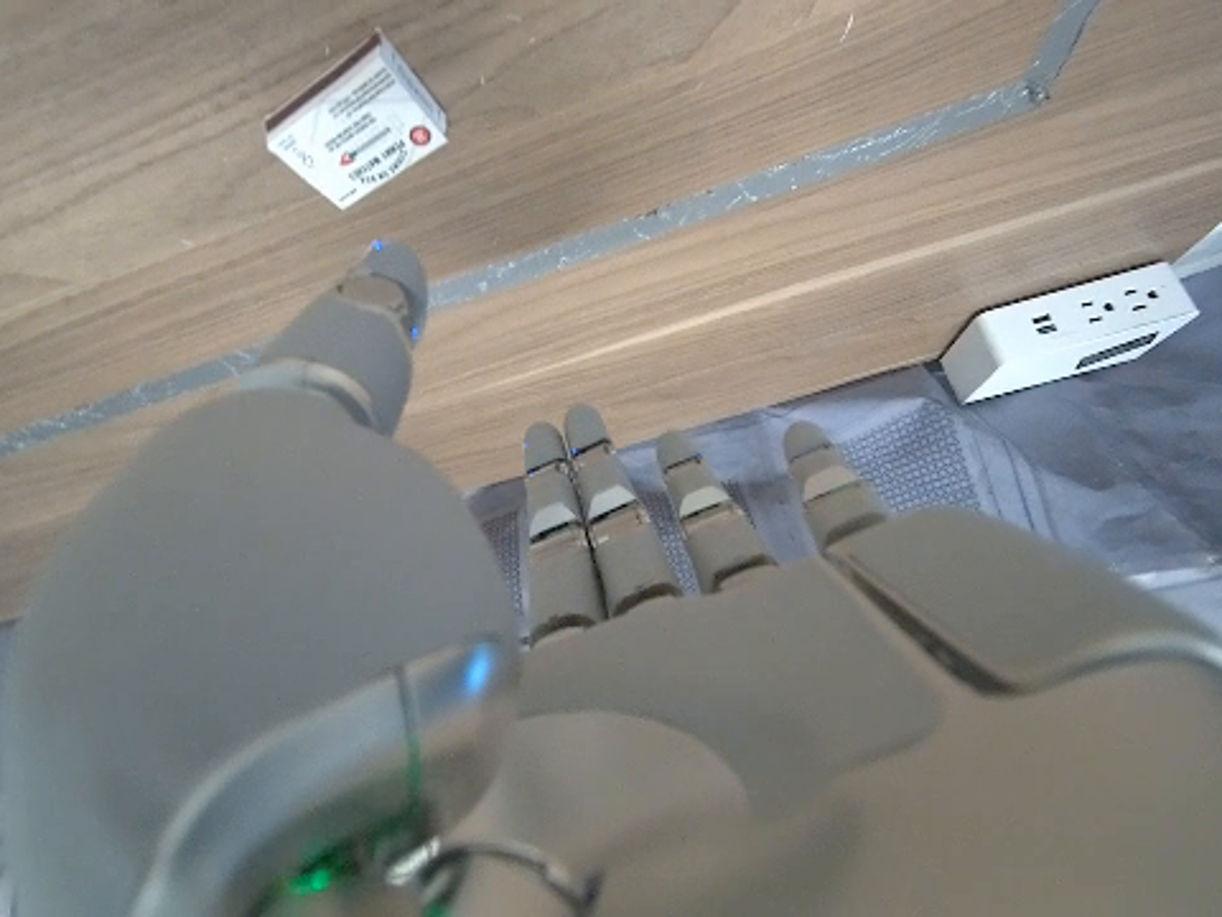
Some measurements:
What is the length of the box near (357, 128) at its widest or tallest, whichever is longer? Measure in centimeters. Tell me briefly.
It's about 5.4 cm long.
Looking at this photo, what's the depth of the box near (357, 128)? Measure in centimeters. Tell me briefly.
That's 19.7 cm.
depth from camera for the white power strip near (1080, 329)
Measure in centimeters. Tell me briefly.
Roughly 41.6 cm.
